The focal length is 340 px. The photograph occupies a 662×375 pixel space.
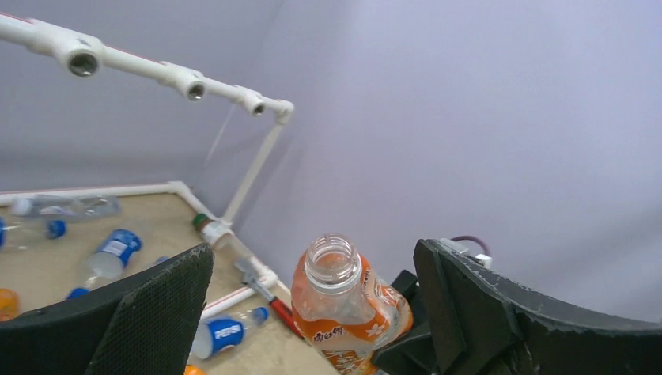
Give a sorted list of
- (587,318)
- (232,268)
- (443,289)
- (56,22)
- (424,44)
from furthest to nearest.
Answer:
1. (232,268)
2. (424,44)
3. (56,22)
4. (443,289)
5. (587,318)

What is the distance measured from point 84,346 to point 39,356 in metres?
0.011

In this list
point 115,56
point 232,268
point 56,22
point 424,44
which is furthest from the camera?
point 232,268

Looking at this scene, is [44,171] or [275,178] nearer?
[44,171]

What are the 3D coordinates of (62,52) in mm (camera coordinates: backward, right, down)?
(-351, -276, -138)

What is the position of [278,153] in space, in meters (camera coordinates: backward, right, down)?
(-0.904, -0.140, -0.089)

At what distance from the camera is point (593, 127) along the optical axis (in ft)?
1.960

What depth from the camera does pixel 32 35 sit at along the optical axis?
0.342 metres

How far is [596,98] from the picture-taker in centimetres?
59.2

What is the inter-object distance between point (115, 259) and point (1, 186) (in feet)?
0.842

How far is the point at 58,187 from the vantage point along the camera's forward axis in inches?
27.88

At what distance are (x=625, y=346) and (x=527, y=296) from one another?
0.040 m

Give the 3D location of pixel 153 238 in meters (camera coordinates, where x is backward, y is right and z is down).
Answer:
(-0.752, -0.391, 0.112)

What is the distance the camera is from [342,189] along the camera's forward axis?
828mm

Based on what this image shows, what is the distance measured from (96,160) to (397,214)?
668 mm

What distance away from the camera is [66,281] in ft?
1.851

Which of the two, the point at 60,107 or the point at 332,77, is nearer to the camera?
the point at 60,107

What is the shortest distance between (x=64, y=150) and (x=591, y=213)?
1.006 metres

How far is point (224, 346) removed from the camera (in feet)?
1.912

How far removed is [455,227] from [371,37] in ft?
1.512

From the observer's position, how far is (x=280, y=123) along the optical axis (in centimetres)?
76.4

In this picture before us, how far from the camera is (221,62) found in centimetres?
83.2

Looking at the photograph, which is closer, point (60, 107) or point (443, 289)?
point (443, 289)
